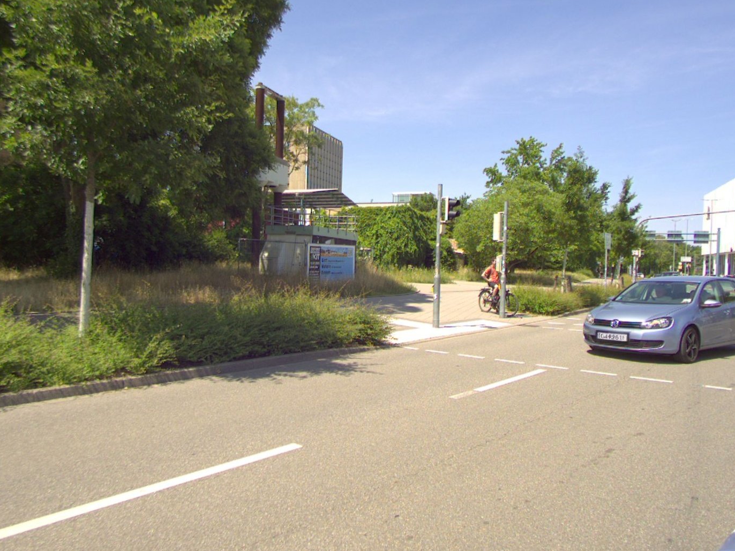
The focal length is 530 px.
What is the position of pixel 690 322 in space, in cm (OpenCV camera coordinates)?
(556, 79, 972)

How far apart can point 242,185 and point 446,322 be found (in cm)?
733

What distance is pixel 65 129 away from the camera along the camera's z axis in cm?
662

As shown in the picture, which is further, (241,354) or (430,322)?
(430,322)

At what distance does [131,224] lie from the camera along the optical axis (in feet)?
74.2

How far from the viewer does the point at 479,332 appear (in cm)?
1291

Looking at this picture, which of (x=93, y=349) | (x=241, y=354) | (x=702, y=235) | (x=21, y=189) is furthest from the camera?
(x=702, y=235)

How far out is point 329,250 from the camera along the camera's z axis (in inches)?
917

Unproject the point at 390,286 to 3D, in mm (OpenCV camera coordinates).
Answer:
(974, 486, 23749)

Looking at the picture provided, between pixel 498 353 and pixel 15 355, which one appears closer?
pixel 15 355

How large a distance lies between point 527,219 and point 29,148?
120 ft

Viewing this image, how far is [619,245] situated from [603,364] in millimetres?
24990

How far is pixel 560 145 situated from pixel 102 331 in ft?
195

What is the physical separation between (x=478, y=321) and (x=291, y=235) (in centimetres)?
1150

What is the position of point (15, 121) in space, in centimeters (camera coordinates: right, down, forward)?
(-459, -193, 656)

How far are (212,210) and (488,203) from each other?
1118 inches

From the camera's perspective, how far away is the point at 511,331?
13.4 m

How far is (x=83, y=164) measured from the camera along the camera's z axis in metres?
6.87

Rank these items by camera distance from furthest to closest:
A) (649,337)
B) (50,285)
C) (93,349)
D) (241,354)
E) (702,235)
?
1. (702,235)
2. (50,285)
3. (649,337)
4. (241,354)
5. (93,349)

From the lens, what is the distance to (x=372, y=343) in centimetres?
1019

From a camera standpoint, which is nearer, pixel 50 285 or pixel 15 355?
pixel 15 355

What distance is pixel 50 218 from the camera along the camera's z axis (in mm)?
21035

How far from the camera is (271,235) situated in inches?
964
